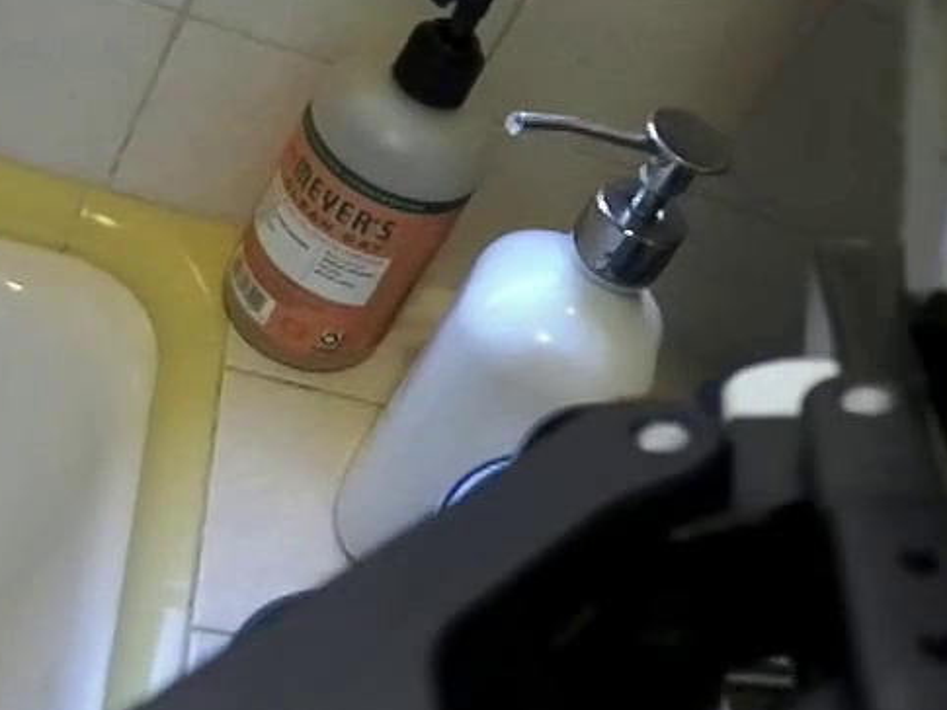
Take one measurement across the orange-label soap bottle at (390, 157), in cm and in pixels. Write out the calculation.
True size ≈ 6.4 cm
Edges: (307, 108), (465, 202)
Size in the image = sqrt((465 - 307)^2 + (202 - 108)^2) = 184 px
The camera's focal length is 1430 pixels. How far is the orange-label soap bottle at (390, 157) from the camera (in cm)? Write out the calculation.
Distance from the camera = focal length * true size / size in the image = 1430 * 6.4 / 184 = 49.7 cm
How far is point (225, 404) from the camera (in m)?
0.53
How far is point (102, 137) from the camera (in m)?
0.55
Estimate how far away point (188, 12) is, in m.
0.52
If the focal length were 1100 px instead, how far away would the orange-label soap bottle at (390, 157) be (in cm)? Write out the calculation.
Distance from the camera = focal length * true size / size in the image = 1100 * 6.4 / 184 = 38.3 cm
